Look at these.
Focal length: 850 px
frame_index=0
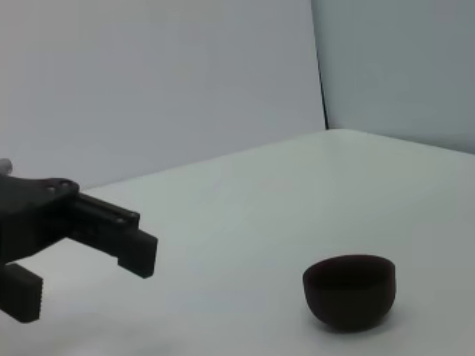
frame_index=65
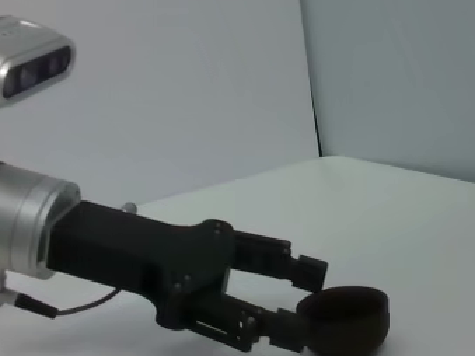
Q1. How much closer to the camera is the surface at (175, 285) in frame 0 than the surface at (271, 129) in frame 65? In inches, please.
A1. 14.5 in

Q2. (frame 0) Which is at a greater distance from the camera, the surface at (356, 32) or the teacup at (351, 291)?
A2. the surface at (356, 32)

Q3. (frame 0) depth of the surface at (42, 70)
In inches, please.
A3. around 31.6 in

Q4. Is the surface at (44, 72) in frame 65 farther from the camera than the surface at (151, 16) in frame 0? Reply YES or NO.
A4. NO

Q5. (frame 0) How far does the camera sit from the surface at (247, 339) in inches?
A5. around 18.3 in

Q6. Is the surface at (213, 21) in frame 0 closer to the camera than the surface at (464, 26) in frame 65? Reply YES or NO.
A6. NO

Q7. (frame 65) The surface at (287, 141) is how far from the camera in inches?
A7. around 36.8 in

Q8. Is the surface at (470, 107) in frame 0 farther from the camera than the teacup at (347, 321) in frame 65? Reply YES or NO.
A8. YES

